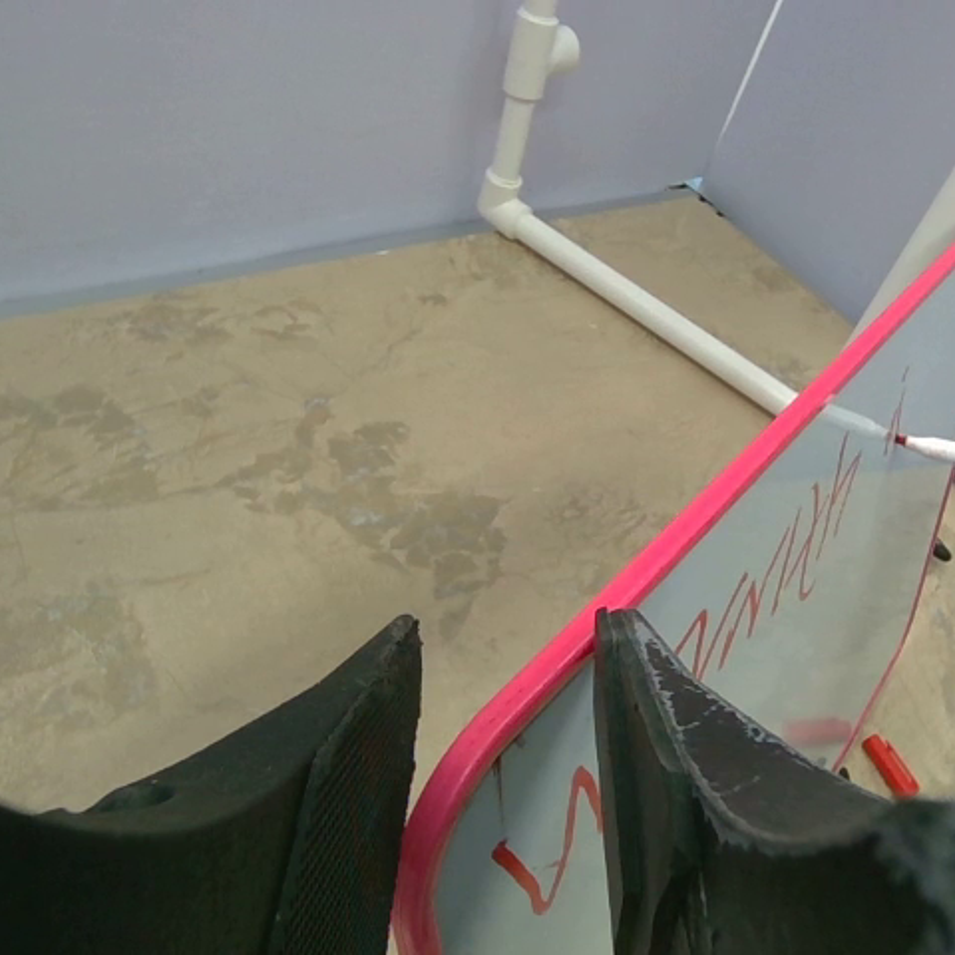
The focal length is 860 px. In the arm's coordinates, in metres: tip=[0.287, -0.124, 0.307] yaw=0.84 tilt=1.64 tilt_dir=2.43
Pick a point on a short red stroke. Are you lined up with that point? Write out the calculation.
Short red stroke: pixel (514, 864)
Spot straight below the gripper: below the image
Error right in the image ≈ 0.008 m
Error up in the image ≈ -0.027 m, ignoring height (the point only appears above the landing spot because of the viewpoint)
Image right, in the arm's axes = (cos(yaw), sin(yaw)) = (cos(0.84), sin(0.84)) = (0.667, 0.745)
Image up, in the arm's axes = (-sin(yaw), cos(yaw)) = (-0.745, 0.667)
Move = error right × image right + error up × image up = 0.008 × (0.667, 0.745) + (-0.027) × (-0.745, 0.667) = (0.025, -0.012) m
Target = tip + move = (0.287, -0.124) + (0.025, -0.012) = (0.312, -0.136) m
Distance to move = √(0.025² + (-0.012)²) = 0.028 m
Lined up (within 0.02 m)? 0.028 ≥ 0.02, so no
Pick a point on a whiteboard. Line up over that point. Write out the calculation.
Whiteboard: pixel (772, 581)
Spot straight below the gripper: below the image
Error right in the image ≈ 0.082 m
Error up in the image ≈ 0.063 m
Image right, in the arm's axes = (cos(yaw), sin(yaw)) = (cos(0.84), sin(0.84)) = (0.667, 0.745)
Image up, in the arm's axes = (-sin(yaw), cos(yaw)) = (-0.745, 0.667)
Move = error right × image right + error up × image up = 0.082 × (0.667, 0.745) + 0.063 × (-0.745, 0.667) = (0.008, 0.103) m
Target = tip + move = (0.287, -0.124) + (0.008, 0.103) = (0.295, -0.021) m
Distance to move = √(0.008² + 0.103²) = 0.103 m
Lined up already (within 0.02 m)? 0.103 ≥ 0.02, so no
